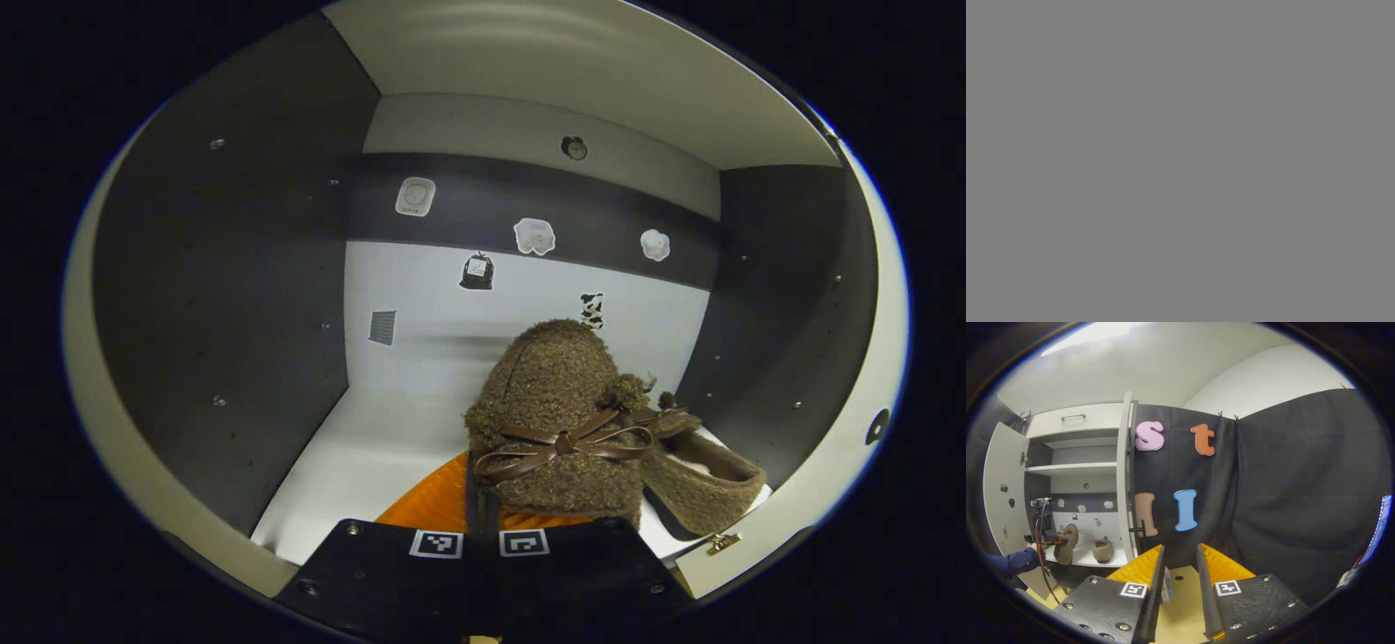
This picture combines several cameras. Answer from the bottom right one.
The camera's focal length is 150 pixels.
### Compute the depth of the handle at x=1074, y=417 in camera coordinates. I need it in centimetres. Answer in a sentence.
The estimated depth of the handle at x=1074, y=417 from the camera is 41.7 cm.

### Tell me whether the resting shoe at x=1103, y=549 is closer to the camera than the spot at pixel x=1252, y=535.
yep

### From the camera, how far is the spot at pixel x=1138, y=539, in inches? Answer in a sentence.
The range from the camera to the spot at pixel x=1138, y=539 is 18.7 in.

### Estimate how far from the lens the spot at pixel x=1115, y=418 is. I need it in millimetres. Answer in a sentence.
Looking through the camera, the spot at pixel x=1115, y=418 is about 483 mm away.

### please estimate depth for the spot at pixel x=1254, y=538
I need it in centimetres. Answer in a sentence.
In this image, the depth of the spot at pixel x=1254, y=538 is roughly 78.7 cm.

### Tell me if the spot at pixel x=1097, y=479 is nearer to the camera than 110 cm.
yep

